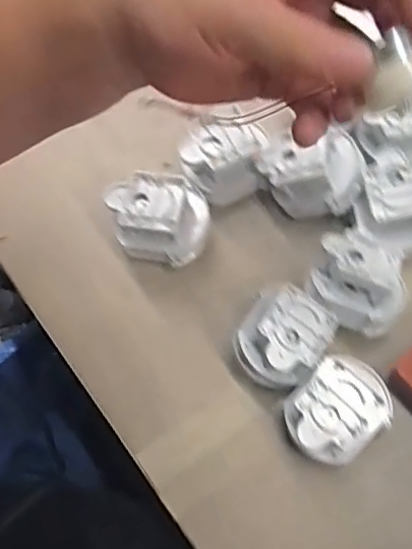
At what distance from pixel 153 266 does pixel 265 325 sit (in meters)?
0.130

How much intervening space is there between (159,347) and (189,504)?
123mm

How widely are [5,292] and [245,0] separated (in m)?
0.598

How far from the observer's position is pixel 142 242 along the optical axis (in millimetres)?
435

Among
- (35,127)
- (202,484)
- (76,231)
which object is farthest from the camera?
(76,231)

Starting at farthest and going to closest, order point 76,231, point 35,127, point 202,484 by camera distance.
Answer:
point 76,231, point 202,484, point 35,127

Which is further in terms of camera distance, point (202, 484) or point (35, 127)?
point (202, 484)

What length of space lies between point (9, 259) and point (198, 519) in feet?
0.827

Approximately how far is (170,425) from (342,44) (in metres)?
0.277

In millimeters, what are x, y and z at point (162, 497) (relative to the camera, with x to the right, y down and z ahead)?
(-30, 157, 386)

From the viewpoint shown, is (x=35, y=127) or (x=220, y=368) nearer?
(x=35, y=127)

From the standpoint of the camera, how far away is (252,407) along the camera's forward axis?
1.329 feet

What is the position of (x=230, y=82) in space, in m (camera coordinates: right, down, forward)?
(0.013, -0.088, 0.283)

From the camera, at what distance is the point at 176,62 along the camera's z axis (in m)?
0.267

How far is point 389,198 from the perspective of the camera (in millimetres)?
402

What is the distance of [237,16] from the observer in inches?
9.38

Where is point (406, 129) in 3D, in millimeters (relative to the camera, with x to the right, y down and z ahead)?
(148, -104, 425)

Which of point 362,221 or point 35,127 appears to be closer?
point 35,127

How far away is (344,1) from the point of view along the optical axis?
0.280m

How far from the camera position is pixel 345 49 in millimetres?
241

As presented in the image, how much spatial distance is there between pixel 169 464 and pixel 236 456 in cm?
4.8

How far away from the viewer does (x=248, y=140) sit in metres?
0.433

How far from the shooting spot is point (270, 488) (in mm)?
385
